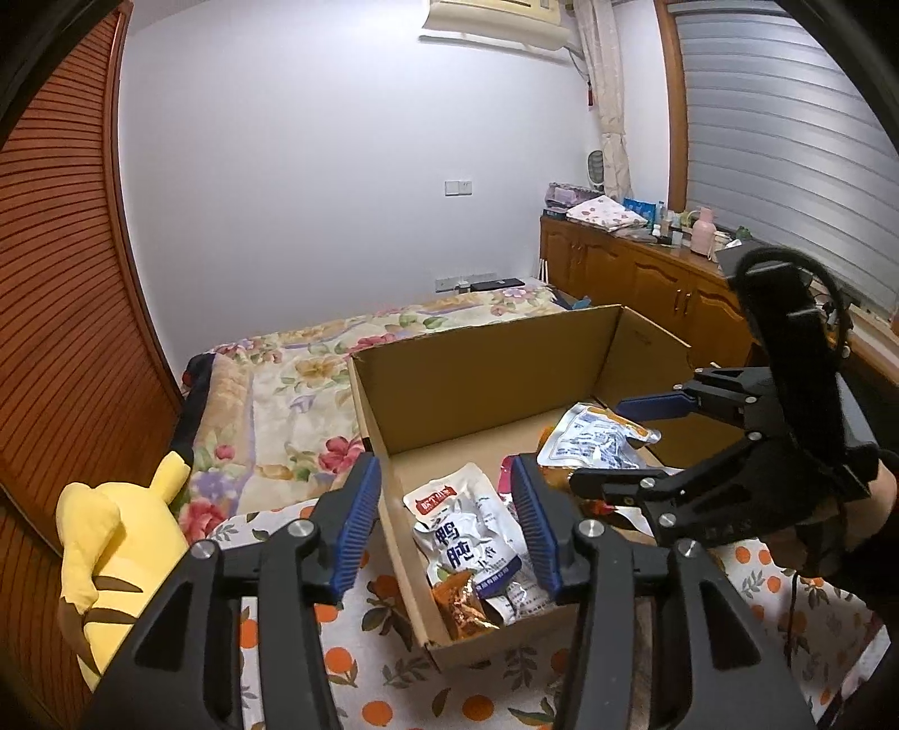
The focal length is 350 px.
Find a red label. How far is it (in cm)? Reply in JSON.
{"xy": [426, 505], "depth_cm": 28.4}
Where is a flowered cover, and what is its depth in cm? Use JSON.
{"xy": [276, 442], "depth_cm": 71.1}
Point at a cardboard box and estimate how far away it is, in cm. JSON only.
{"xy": [450, 398], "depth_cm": 33.3}
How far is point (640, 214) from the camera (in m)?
1.567
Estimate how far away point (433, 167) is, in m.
1.687
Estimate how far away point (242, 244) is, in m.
1.525
